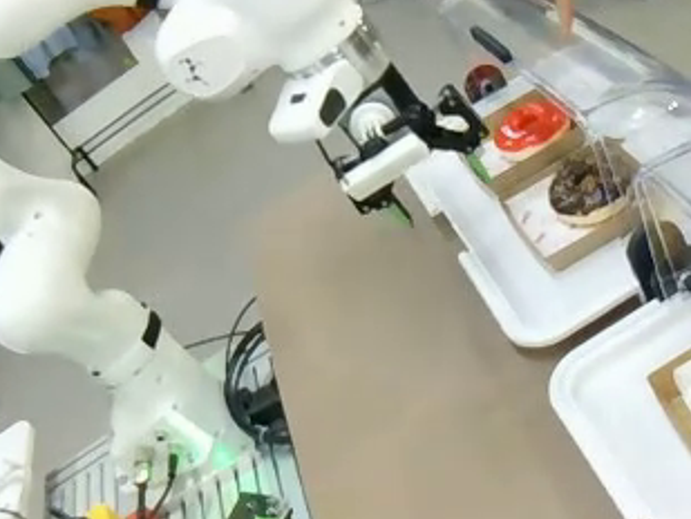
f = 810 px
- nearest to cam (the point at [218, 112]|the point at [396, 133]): the point at [396, 133]
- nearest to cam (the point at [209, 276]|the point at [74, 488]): the point at [74, 488]
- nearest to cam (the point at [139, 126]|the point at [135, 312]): the point at [135, 312]
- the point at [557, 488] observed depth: 616 mm
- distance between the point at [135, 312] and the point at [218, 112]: 3142 mm
